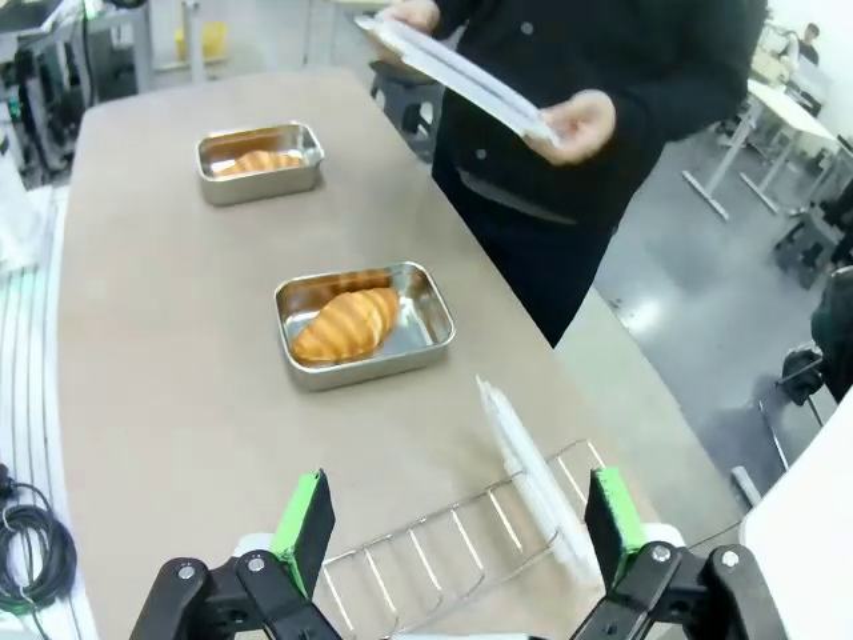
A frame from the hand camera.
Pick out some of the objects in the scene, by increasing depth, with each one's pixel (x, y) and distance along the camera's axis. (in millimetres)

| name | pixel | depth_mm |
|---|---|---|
| metal wire rack | [425, 570] | 418 |
| white table | [29, 426] | 522 |
| croissant | [352, 324] | 525 |
| stainless steel tray | [425, 328] | 591 |
| croissant | [255, 160] | 657 |
| stainless steel tray | [220, 150] | 689 |
| black chair | [403, 91] | 2091 |
| white table | [761, 96] | 2187 |
| yellow box | [213, 38] | 2381 |

